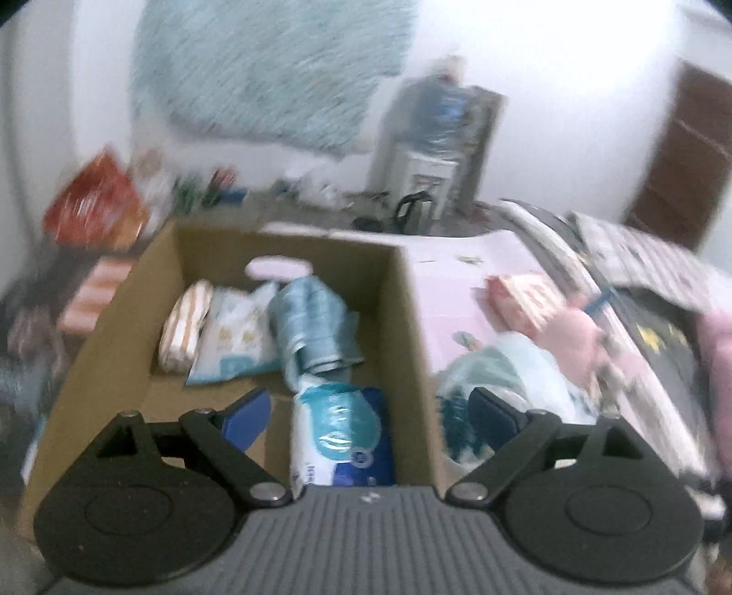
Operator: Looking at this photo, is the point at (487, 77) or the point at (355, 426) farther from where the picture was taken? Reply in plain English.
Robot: Seen from the camera, of the point at (487, 77) and the point at (355, 426) the further one is the point at (487, 77).
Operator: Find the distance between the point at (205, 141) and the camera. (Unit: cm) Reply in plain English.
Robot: The estimated depth of the point at (205, 141) from the camera is 141 cm.
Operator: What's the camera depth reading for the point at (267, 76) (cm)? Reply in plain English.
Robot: The point at (267, 76) has a depth from the camera of 127 cm.
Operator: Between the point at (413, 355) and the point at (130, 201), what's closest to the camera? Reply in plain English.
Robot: Between the point at (413, 355) and the point at (130, 201), the one that comes first in depth is the point at (413, 355).
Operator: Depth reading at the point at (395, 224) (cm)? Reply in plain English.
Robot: The point at (395, 224) is at a depth of 163 cm.
